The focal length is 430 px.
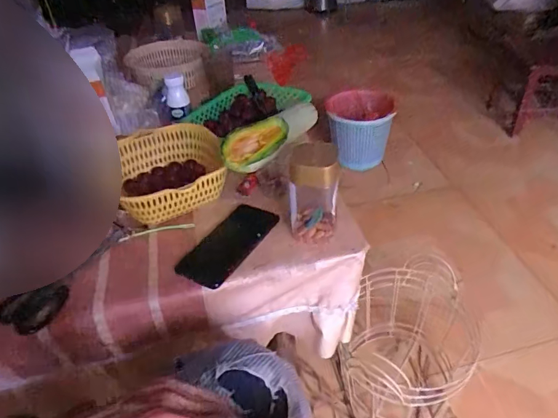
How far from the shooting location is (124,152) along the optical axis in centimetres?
76.5

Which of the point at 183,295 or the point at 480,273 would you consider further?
the point at 480,273

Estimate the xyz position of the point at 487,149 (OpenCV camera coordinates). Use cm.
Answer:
(81.0, -23.1, 160.3)

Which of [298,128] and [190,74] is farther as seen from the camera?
[190,74]

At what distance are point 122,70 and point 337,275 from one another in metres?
0.757

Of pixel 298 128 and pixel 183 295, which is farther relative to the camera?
pixel 298 128

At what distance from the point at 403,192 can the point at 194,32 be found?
0.830m

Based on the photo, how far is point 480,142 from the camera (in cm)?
161.0

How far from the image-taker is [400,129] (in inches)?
53.67

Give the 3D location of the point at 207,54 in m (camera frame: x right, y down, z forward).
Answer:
(-0.190, -0.417, 1.160)

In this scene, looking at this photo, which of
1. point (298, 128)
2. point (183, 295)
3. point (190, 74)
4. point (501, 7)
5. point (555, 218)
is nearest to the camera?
point (183, 295)

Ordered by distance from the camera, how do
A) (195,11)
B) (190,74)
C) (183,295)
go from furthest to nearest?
(195,11) > (190,74) > (183,295)

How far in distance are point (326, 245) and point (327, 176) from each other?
0.388 ft

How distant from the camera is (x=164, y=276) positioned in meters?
0.611

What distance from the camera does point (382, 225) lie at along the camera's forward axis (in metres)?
1.383

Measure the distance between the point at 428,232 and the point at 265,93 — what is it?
678 mm

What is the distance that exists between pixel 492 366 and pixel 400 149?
72.6 centimetres

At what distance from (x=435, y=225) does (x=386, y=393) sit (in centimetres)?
68.2

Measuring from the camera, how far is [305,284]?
628mm

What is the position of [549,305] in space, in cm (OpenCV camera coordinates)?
(65.4, 23.3, 100.5)

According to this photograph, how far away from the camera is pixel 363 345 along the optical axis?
38.44 inches

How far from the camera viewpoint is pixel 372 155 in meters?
1.432

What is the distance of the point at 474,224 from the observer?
4.016 ft
